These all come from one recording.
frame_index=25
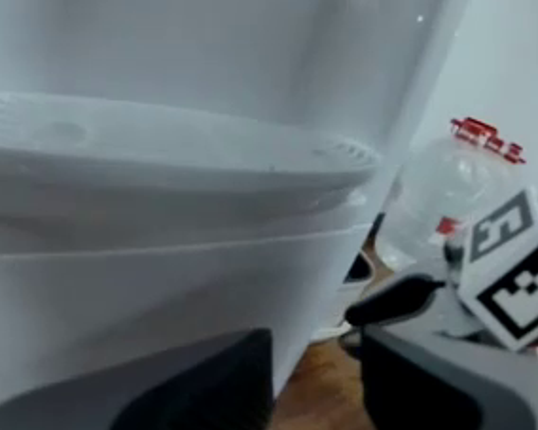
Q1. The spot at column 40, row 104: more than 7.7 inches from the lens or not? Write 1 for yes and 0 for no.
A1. 0

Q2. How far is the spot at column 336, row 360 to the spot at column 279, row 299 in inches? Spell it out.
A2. Sixteen inches

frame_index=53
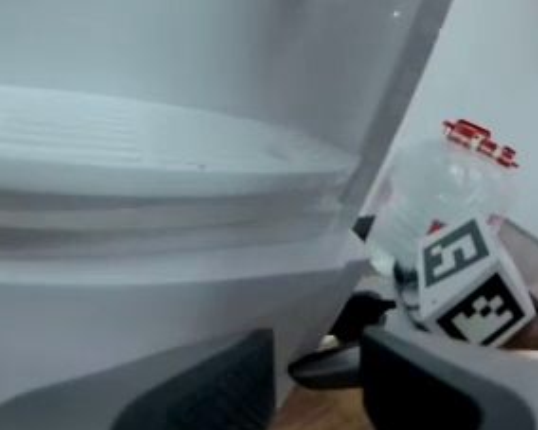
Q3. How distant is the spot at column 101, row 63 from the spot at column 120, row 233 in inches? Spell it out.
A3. Three inches

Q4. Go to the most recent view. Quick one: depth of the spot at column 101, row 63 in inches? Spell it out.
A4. Four inches

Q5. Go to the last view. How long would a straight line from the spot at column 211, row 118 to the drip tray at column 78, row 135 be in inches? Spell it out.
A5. Two inches

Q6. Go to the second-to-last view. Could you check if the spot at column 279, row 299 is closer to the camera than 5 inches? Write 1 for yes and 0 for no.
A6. 0

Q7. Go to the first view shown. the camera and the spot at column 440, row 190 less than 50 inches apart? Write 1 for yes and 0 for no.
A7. 1

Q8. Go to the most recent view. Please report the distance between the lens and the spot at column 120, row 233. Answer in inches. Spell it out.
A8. Four inches

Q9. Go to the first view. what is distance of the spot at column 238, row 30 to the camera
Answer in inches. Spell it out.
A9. Five inches

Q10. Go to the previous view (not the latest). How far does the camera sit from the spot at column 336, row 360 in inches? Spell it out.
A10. Twenty-one inches

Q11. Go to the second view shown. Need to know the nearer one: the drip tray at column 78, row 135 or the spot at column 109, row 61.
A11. The drip tray at column 78, row 135

